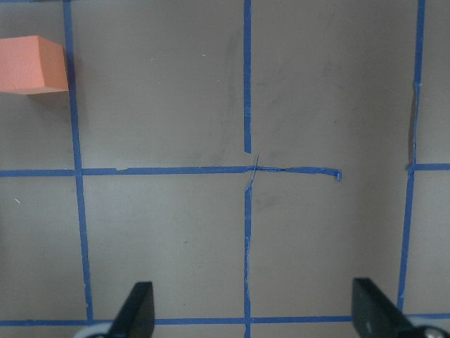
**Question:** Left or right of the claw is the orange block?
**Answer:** Left.

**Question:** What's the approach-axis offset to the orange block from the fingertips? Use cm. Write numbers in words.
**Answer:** Twenty-four centimetres.

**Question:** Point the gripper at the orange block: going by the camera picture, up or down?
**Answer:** Up.

